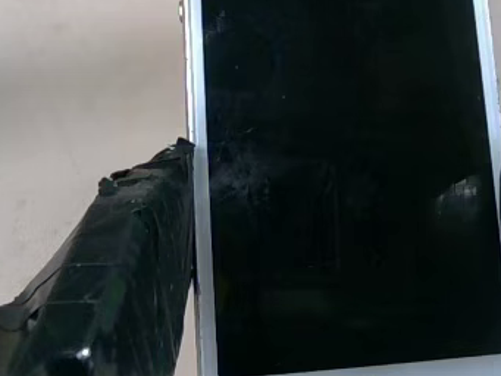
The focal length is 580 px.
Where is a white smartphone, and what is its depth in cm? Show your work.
Location: (360, 329)
Edges: (197, 146), (498, 114)
Size in pixels = √((498 - 197)² + (146 - 114)²) = 303 px
Actual size ≈ 5.3 cm
Depth = focal length × actual size / size in pixels = 580 × 5.3 / 303 = 10.1 cm
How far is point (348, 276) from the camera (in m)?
0.10
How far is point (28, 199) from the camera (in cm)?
12.5
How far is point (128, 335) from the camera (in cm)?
6.3
